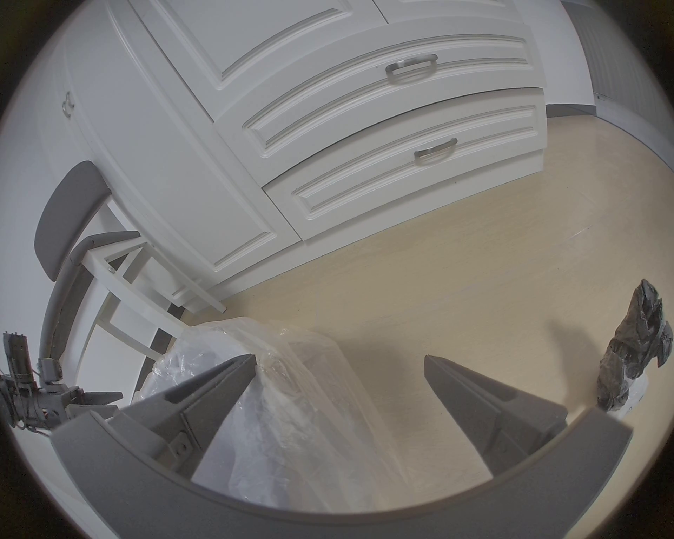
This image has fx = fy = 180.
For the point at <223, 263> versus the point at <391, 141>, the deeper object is the point at <223, 263>.
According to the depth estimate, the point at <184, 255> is 51.6 centimetres from the camera.
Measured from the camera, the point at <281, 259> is 56.4 centimetres away.
